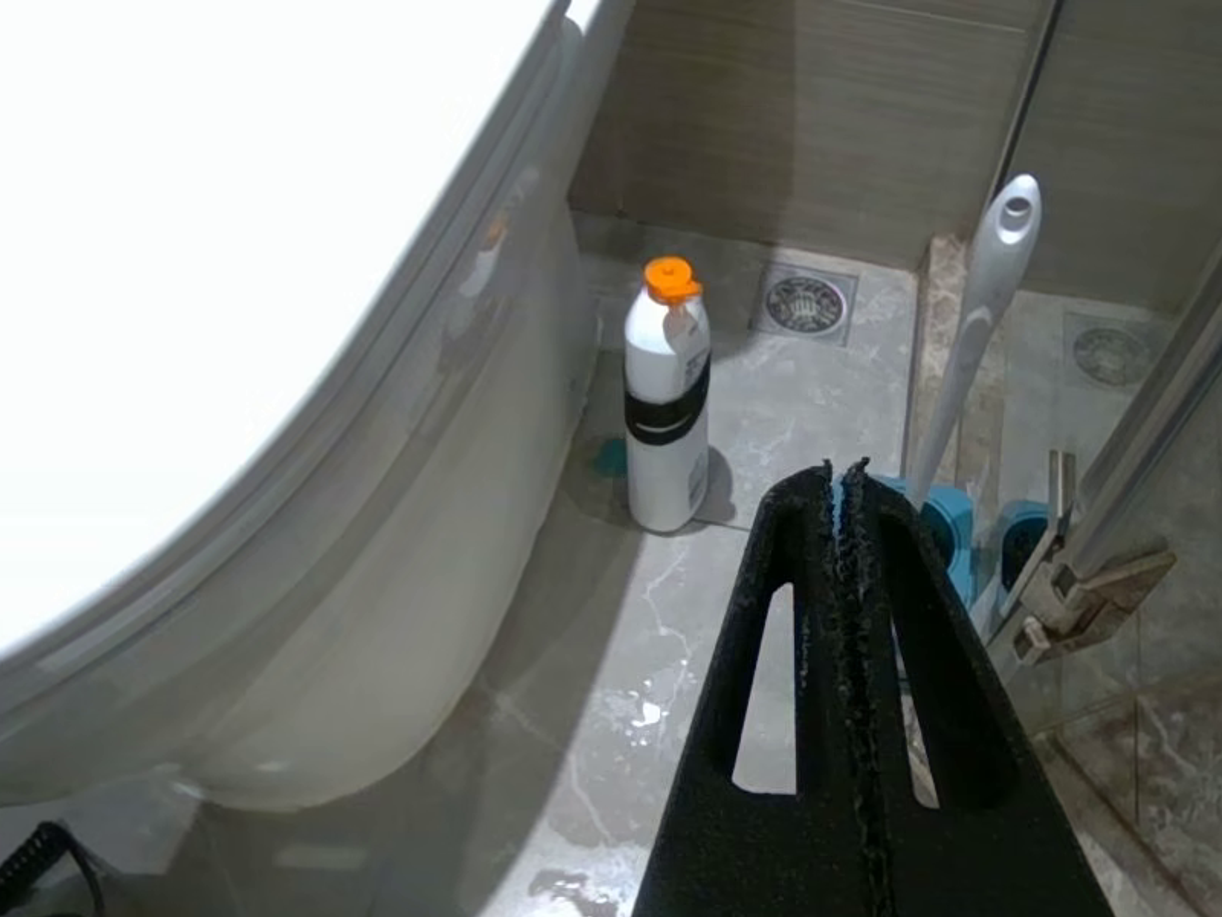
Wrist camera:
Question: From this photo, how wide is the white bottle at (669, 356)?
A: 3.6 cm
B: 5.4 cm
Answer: B: 5.4 cm

